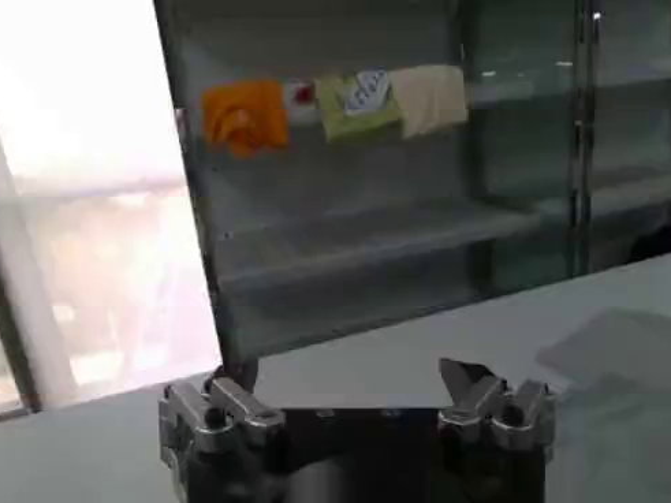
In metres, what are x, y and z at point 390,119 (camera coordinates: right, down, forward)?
(0.128, -0.310, 1.069)

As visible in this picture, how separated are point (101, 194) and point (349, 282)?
86.6 centimetres

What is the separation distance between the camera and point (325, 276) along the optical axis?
1.495m

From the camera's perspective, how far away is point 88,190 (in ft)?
4.740

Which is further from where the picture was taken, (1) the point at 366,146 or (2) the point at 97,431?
(1) the point at 366,146

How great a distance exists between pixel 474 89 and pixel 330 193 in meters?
0.535

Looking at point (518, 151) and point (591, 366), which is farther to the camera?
point (518, 151)

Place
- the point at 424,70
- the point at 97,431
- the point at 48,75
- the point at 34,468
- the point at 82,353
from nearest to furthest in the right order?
the point at 34,468, the point at 97,431, the point at 424,70, the point at 48,75, the point at 82,353

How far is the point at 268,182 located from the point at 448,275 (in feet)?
2.370

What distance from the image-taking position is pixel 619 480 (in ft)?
1.050

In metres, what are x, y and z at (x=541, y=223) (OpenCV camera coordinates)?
(0.582, -0.079, 1.289)

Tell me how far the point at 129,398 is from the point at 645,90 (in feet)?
6.724

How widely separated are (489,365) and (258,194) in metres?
1.049

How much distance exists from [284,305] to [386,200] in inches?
19.25

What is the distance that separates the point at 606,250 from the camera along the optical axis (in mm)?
1822

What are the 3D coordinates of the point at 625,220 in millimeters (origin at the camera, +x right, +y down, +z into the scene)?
(1160, -123, 1831)

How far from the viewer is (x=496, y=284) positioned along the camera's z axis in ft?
5.537

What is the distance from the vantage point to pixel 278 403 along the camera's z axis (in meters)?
0.448

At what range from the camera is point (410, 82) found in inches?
42.80

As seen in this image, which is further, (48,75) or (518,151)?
(518,151)

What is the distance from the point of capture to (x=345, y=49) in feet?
4.615

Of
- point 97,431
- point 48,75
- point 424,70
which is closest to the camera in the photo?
point 97,431

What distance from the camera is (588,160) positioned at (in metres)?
1.165
